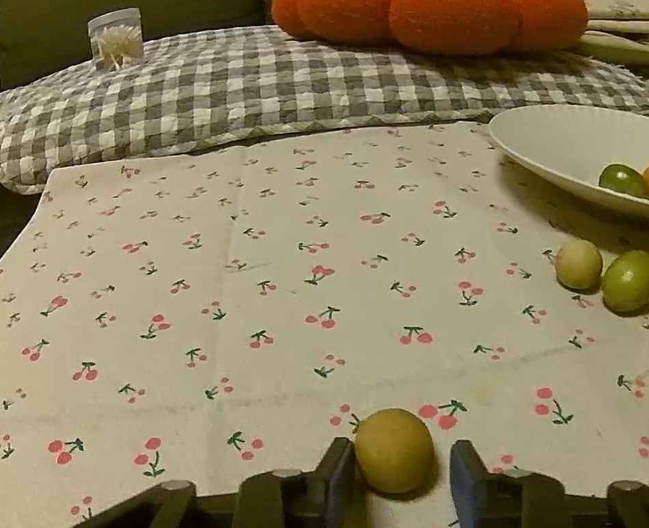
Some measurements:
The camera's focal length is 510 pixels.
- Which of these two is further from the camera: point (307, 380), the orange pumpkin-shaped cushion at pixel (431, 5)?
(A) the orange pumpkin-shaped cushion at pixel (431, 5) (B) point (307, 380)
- (A)
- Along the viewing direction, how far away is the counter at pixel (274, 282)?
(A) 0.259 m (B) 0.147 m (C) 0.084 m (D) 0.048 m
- (A)
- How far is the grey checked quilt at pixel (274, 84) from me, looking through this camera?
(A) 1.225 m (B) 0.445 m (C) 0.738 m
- (B)
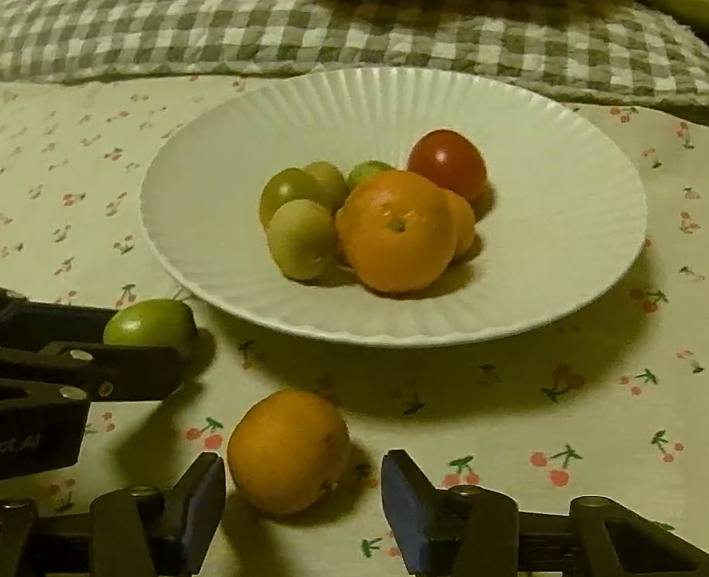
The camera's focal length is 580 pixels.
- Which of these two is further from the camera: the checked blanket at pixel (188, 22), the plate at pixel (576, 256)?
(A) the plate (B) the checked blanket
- (B)
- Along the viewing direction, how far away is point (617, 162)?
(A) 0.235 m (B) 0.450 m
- (A)
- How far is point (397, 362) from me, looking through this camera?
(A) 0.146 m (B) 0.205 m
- (B)
